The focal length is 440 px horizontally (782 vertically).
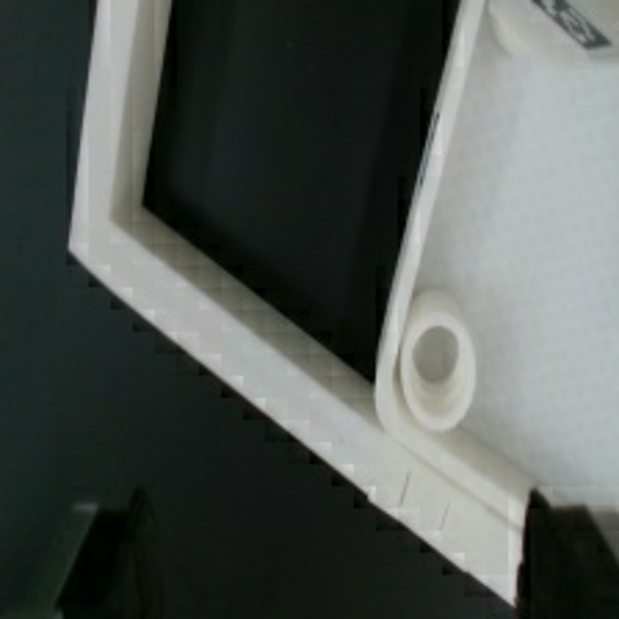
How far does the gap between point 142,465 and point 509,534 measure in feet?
0.70

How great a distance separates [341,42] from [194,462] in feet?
0.54

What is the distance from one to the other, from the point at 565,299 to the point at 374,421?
9.8 cm

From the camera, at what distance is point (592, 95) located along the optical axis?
198 mm

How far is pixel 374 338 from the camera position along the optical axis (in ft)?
0.78

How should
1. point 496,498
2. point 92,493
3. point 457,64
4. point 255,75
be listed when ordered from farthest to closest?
1. point 92,493
2. point 255,75
3. point 496,498
4. point 457,64

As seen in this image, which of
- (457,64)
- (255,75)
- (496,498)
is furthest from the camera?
(255,75)

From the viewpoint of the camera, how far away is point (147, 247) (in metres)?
0.23

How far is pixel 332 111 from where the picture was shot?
224 millimetres

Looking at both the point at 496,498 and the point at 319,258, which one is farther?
the point at 319,258

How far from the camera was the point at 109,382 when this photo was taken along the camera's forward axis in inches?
10.78

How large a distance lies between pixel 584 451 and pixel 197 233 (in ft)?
0.70

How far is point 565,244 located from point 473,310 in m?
0.04

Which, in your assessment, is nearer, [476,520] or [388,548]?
[476,520]

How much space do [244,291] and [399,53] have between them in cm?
10.7

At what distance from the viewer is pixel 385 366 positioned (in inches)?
8.16

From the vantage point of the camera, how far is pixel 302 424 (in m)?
0.22

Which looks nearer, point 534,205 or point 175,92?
point 534,205

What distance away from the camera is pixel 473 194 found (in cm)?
21.3

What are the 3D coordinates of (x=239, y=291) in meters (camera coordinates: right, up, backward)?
(-0.041, 0.004, -0.240)

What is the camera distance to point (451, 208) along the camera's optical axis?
216 millimetres

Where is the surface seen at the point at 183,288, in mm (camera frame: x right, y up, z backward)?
(-66, 5, -222)

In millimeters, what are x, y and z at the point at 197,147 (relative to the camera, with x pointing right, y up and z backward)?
(-64, 49, -241)
